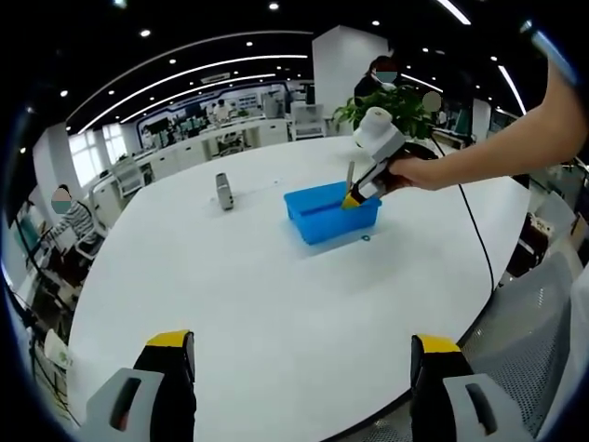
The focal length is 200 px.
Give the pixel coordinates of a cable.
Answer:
(478, 234)

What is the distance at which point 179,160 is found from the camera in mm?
2148

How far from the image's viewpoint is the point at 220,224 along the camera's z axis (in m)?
0.430

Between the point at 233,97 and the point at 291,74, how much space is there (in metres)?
1.807

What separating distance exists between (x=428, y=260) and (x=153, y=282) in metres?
0.509

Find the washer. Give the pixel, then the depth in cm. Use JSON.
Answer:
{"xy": [367, 237], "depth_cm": 34.6}

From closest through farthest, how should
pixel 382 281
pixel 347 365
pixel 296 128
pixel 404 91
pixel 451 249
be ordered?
pixel 347 365 < pixel 382 281 < pixel 451 249 < pixel 404 91 < pixel 296 128

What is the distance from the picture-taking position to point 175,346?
0.226ft

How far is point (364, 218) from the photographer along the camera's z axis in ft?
1.183

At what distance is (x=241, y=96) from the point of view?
462.0cm

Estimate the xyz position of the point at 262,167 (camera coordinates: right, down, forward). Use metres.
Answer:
(-0.121, -0.203, 0.727)

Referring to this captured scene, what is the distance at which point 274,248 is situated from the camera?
34.6 centimetres

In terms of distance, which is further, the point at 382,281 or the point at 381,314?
the point at 382,281

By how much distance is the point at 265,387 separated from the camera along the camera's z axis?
15.5 centimetres

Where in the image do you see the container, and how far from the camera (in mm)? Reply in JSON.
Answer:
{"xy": [322, 220], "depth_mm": 322}

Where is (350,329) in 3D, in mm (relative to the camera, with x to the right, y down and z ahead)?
(68, 132, 207)

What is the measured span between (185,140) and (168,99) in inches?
132.21

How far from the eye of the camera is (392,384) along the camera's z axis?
138mm

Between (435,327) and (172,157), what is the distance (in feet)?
9.119

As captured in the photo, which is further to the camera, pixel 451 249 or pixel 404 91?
pixel 404 91
